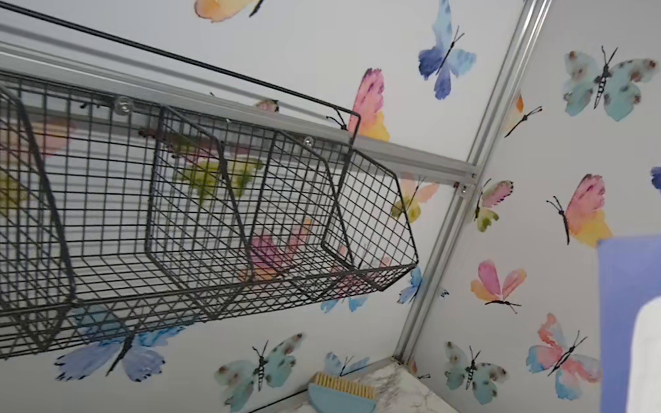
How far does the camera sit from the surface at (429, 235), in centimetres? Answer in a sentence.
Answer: The surface at (429, 235) appears at a camera distance of 83.9 cm.
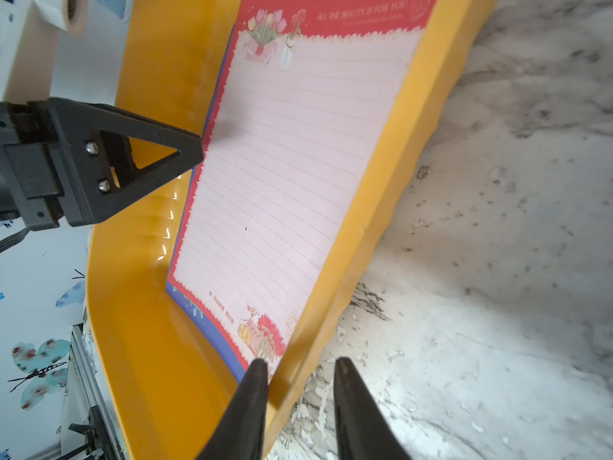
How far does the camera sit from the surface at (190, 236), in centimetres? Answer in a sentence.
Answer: The surface at (190, 236) appears at a camera distance of 23.6 cm.
